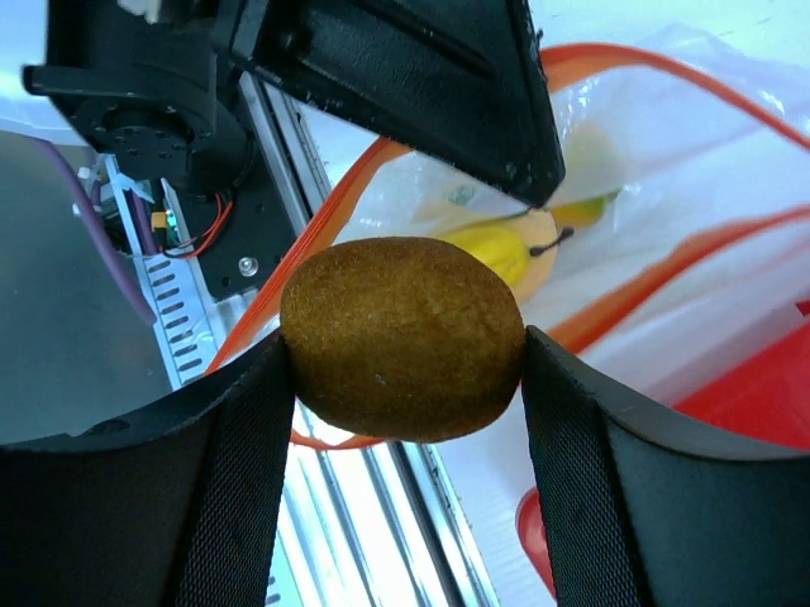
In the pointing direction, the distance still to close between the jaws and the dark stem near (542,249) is 150 mm.
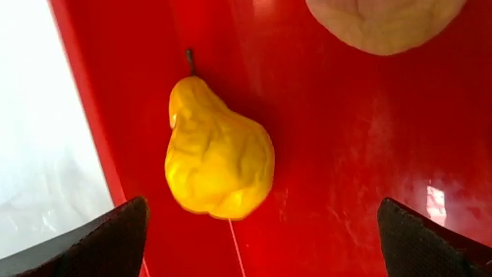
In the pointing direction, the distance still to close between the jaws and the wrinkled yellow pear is 50 mm.
